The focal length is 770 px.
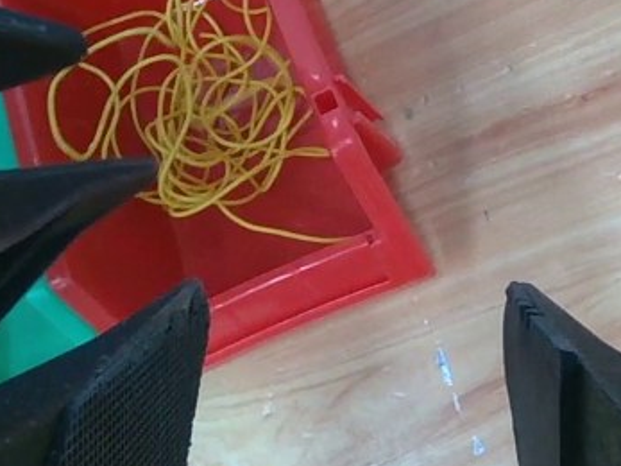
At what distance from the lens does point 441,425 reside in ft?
0.975

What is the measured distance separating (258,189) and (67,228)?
11.8cm

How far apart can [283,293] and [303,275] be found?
11 mm

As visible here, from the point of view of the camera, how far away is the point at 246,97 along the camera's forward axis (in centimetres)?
34.0

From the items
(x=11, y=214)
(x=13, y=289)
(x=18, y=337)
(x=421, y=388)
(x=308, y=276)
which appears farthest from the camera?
(x=18, y=337)

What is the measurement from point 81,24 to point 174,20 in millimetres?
50

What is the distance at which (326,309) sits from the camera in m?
0.287

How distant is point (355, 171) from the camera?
0.248m

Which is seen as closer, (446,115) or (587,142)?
(587,142)

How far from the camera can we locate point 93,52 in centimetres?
32.9

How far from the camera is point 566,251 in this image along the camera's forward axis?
0.937 ft

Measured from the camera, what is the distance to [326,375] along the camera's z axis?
1.046 feet

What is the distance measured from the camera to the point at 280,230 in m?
0.303

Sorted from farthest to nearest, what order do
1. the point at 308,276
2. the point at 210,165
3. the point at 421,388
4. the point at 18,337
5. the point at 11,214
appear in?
1. the point at 18,337
2. the point at 210,165
3. the point at 421,388
4. the point at 308,276
5. the point at 11,214

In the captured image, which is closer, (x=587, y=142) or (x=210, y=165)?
(x=587, y=142)

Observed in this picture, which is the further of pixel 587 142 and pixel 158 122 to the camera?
pixel 158 122

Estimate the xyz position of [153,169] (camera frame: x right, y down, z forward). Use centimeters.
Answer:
(-4.5, -1.9, 23.1)

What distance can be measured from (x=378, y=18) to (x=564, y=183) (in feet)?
0.355

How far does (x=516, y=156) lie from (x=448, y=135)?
0.030 m

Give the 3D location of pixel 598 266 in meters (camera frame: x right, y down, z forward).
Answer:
(0.108, 0.012, 0.280)

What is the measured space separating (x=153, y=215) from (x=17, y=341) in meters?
0.099

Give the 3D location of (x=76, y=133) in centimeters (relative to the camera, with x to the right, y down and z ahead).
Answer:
(-9.1, -3.9, 31.1)

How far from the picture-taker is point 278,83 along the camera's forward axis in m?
0.335
